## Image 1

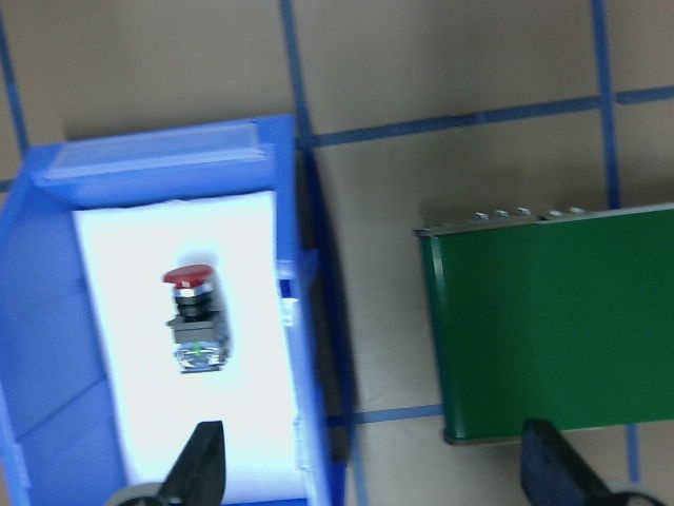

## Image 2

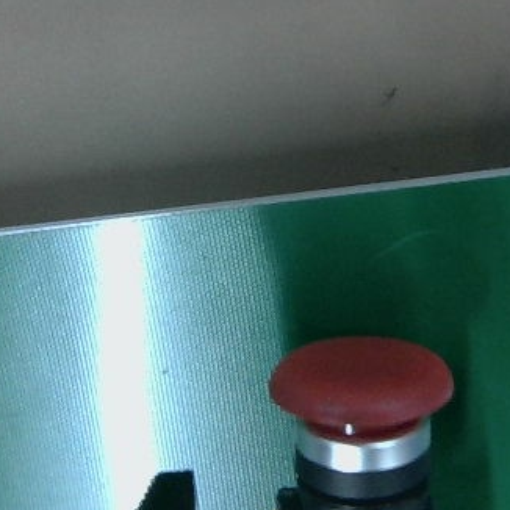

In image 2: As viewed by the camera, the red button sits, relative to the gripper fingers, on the left.
